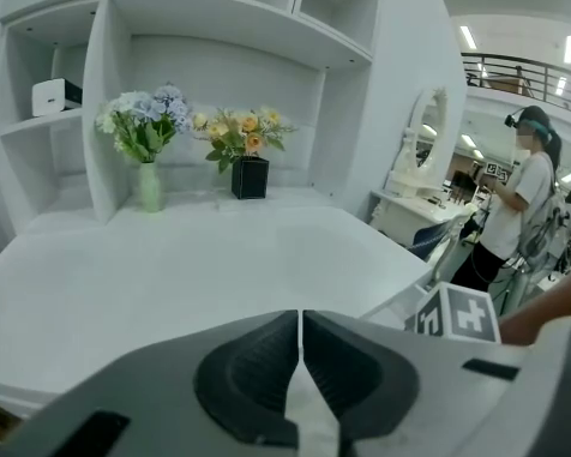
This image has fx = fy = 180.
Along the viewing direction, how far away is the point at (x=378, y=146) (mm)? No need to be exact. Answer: 899
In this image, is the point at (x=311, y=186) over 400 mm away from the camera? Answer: yes
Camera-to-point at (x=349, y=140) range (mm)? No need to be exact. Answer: 543
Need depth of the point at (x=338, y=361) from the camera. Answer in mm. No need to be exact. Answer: 73
